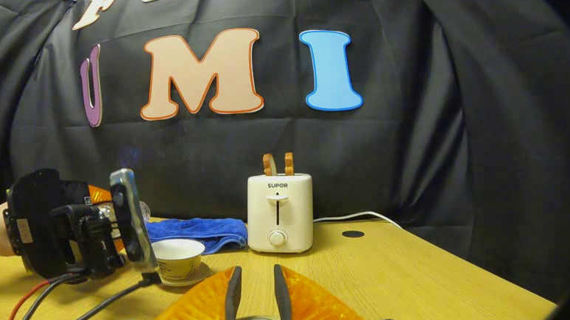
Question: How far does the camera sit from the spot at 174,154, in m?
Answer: ~0.627 metres

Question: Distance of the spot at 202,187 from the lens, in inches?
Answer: ~25.3 inches

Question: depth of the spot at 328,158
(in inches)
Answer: ~24.5 inches

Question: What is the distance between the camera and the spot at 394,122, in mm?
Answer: ~605 millimetres

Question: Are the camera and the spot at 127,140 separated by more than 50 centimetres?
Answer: Yes

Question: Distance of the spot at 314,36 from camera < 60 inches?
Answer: Yes

